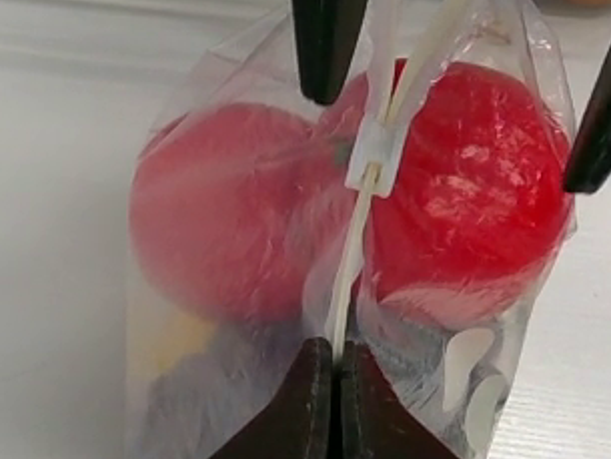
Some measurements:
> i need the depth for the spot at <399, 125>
164 mm
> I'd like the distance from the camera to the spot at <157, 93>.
423 mm
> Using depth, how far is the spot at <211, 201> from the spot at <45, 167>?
202 mm
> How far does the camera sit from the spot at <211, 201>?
232 mm
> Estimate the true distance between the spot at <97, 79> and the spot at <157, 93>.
33 mm
